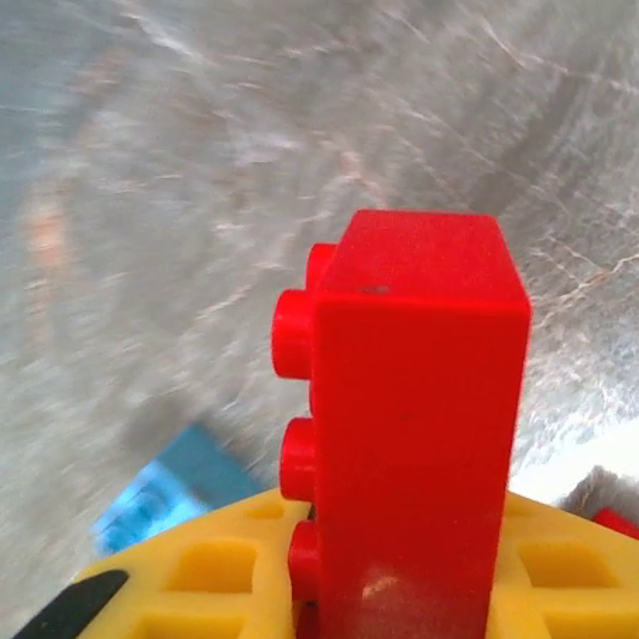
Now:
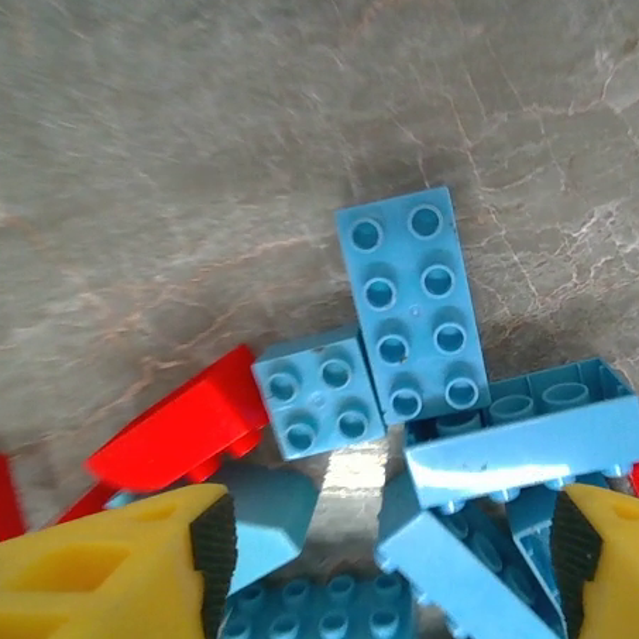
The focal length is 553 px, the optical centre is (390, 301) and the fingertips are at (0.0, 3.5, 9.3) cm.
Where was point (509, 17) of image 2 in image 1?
[128, 247]
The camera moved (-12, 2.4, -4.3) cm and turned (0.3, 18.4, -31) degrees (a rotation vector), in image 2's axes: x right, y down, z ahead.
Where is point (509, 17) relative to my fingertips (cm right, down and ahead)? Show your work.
Same point in image 1: (128, 247)
Lens distortion: small
Without the rotation = (128, 247) rotated by (-0.3, -18.4, 31) degrees = (-40, 28)
Disparity in x = -40 - 509 = -549 px
Pixels from centre = -40 - 390 = -430 px
Depth = (focal length · move right - pixels from centre · move ahead) / disparity = (553 · (-12) - (-430) · (-4.3)) / (-549) = (-6636 - 1849) / (-549) = -8485 / (-549) = 15.5 cm
Right of the camera = (x - centre x) · depth / focal length = (509 - 390) · 15.5 / 553 = 3.3 cm
Down from the camera = (y - centre y) · depth / focal length = (17 - 301) · 15.5 / 553 = -8.0 cm
From the fingertips = (right, down, depth) - fingertips = (3.3, -8.0, 15.5) - (0.0, 3.5, 9.3) = (3.3, -11.5, 6.2) cm
Between the fingers? no
